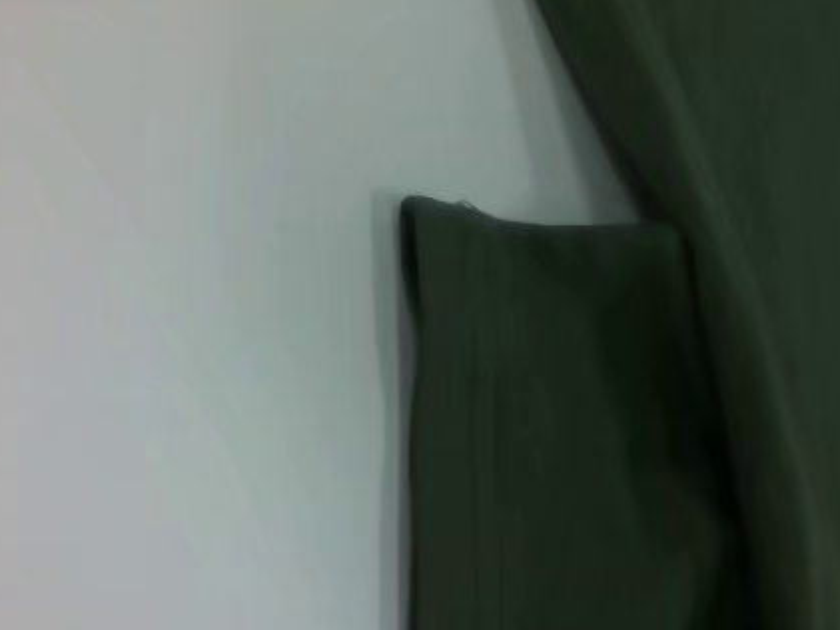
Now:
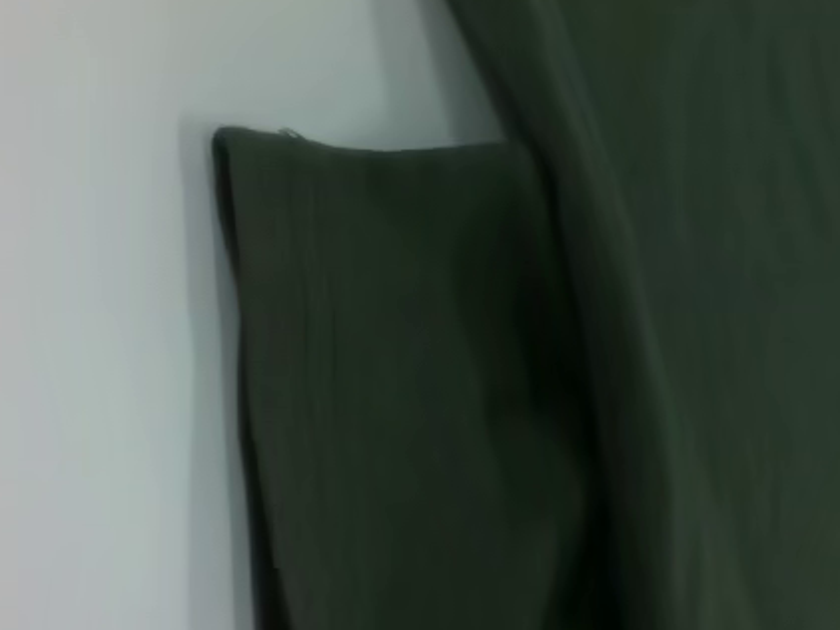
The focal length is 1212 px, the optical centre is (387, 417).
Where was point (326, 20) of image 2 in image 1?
[491, 108]
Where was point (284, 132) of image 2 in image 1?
[460, 203]
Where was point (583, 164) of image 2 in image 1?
[723, 242]
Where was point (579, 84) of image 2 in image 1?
[715, 171]
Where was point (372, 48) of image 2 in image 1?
[529, 134]
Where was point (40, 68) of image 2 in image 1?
[259, 144]
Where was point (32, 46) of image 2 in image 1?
[252, 125]
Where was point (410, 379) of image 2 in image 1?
[564, 429]
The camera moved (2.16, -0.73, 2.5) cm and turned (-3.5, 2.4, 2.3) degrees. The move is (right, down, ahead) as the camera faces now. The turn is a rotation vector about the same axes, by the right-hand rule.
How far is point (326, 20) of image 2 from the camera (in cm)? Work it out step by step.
In image 1: (491, 108)
Lens distortion: small
Without the rotation = (491, 108) rotated by (3.5, -2.4, -2.3) degrees = (427, 26)
Disparity in x = 427 - 326 = 101 px
Pixels from centre = 427 - 387 = 40 px
Depth = (focal length × move right - pixels from centre × move ahead) / disparity = (1212 × 2.16 - 40 × 2.5) / 101 = (2617.92 - 100) / 101 = 2517.92 / 101 = 24.9 cm
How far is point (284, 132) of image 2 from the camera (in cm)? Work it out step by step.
In image 1: (460, 203)
Lens distortion: small
Without the rotation = (460, 203) rotated by (3.5, -2.4, -2.3) degrees = (400, 124)
Disparity in x = 400 - 284 = 116 px
Pixels from centre = 400 - 387 = 13 px
Depth = (focal length × move right - pixels from centre × move ahead) / disparity = (1212 × 2.16 - 13 × 2.5) / 116 = (2617.92 - 32.5) / 116 = 2585.42 / 116 = 22.3 cm
